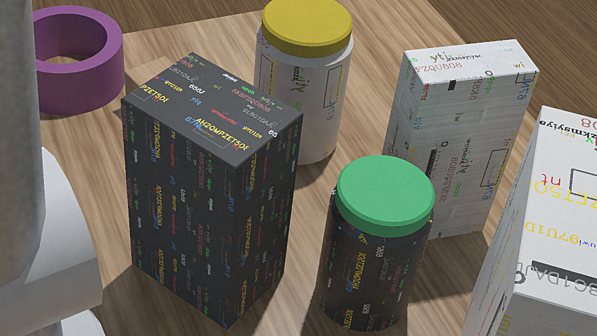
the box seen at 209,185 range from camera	54cm
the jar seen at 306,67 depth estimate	68cm
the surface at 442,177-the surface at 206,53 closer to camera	the surface at 442,177
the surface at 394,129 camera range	65cm
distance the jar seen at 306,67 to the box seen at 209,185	17cm
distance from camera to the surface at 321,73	69cm
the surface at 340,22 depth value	69cm
